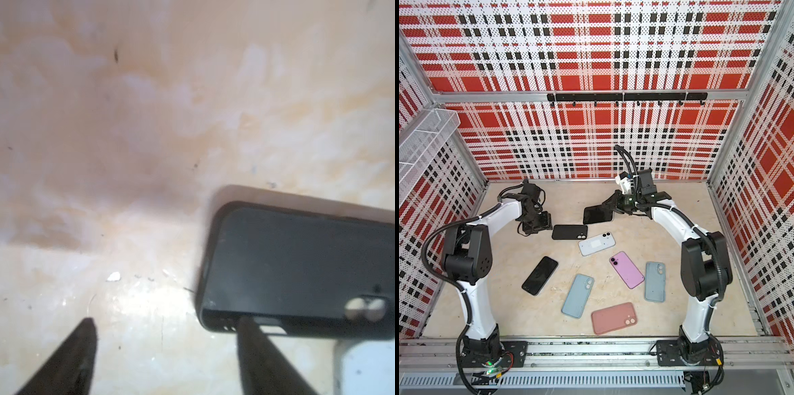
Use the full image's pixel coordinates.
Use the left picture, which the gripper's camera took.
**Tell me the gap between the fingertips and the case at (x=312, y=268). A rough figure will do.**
Looks like 10 centimeters.

